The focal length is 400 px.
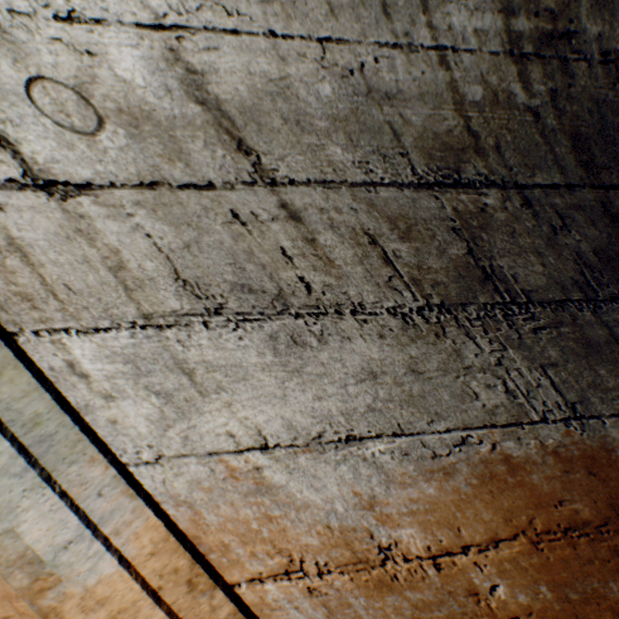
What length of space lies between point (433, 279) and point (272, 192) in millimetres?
396

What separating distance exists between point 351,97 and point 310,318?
46 centimetres

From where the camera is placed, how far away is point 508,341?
3.01 ft

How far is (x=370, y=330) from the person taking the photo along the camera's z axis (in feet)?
2.87

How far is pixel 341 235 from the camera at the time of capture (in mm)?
847

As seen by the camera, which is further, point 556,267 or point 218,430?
point 556,267

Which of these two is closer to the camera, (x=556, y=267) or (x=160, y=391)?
(x=160, y=391)

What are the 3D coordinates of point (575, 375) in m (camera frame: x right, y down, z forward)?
(0.64, 0.15, 0.94)

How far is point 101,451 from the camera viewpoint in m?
0.79

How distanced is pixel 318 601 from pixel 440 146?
101 centimetres

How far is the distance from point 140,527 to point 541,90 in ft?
3.94

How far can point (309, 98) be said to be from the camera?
0.78 m

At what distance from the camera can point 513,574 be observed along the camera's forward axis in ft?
3.11

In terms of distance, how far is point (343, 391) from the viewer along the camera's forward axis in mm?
875

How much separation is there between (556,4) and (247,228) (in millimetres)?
752

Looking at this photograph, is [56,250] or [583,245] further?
[583,245]

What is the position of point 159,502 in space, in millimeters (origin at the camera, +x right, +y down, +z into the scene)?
(-297, 382, 843)

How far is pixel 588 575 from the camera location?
974mm

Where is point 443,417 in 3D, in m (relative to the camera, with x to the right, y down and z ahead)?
(0.30, 0.24, 0.91)

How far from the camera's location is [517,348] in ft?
3.02
